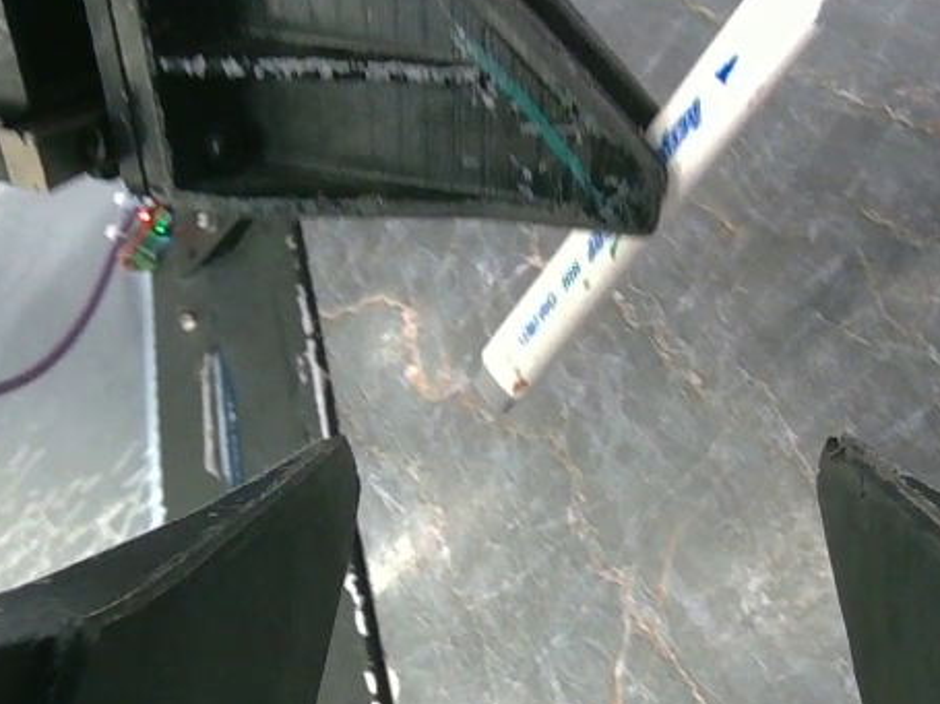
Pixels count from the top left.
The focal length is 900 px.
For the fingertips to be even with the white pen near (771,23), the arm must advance 4.1 centimetres.
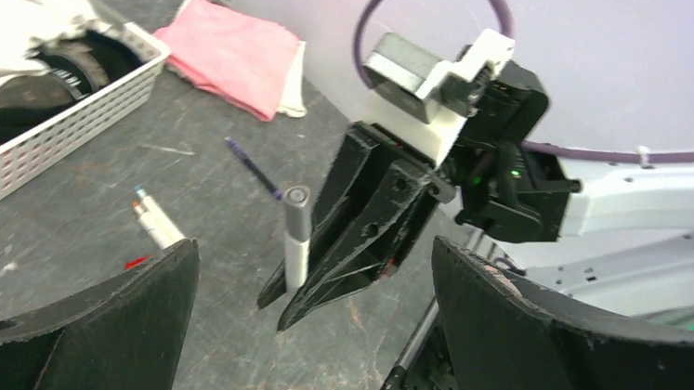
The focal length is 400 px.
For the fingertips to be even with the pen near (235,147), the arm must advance 33.8 centimetres.
